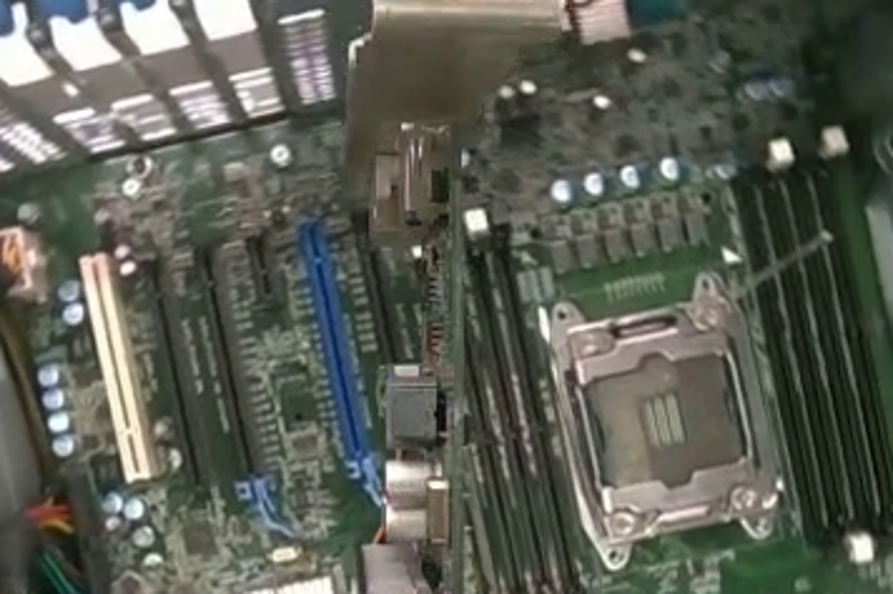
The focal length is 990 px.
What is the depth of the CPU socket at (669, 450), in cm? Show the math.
Actual span: about 8.2 cm
Edges: (642, 314), (685, 528)
Span in pixels = sqrt((685 - 642)^2 + (528 - 314)^2) = 218 px
Depth = focal length * actual span / span in pixels = 990 * 8.2 / 218 = 37.2 cm
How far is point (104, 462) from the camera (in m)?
0.376
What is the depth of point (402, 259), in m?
0.375
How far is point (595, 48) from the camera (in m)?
0.373
